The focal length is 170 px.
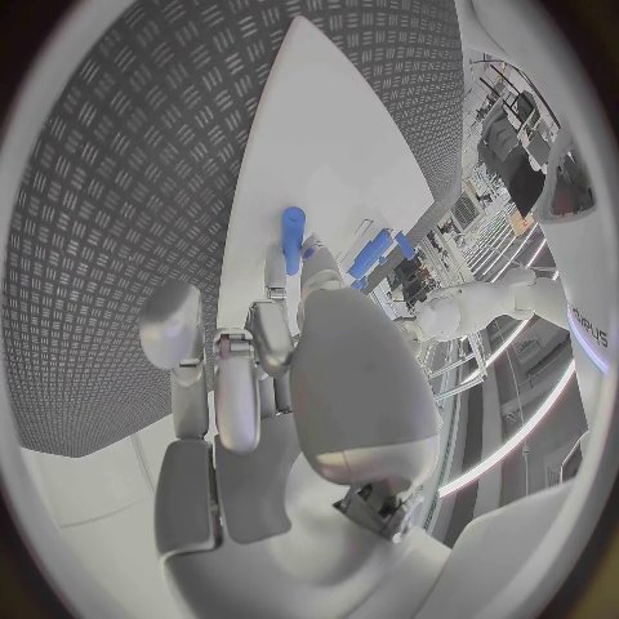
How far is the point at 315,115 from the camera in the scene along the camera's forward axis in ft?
0.206

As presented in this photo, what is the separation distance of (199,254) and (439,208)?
554mm

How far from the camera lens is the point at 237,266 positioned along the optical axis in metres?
0.116

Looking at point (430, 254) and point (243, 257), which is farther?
point (430, 254)

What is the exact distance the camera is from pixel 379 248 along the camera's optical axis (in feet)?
0.596

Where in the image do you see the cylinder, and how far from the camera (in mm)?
(293, 237), 106 mm

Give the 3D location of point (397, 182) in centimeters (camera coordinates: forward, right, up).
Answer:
(14.7, 9.9, 10.6)

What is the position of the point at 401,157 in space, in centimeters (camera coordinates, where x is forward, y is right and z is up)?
(11.8, 8.9, 10.9)

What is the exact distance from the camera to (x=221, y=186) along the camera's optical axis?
0.236ft

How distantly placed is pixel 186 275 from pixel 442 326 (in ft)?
1.669

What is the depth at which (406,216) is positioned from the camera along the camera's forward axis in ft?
0.779

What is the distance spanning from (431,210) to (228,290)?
1.523 ft

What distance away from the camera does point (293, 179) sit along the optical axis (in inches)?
3.45

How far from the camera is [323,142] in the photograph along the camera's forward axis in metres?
0.077

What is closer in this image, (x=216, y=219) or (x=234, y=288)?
(x=216, y=219)

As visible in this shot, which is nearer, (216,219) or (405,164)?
(216,219)

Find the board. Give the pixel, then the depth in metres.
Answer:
(329, 116), 0.066 metres

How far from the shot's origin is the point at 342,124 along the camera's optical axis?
72 mm

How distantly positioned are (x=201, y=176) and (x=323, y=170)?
0.226ft
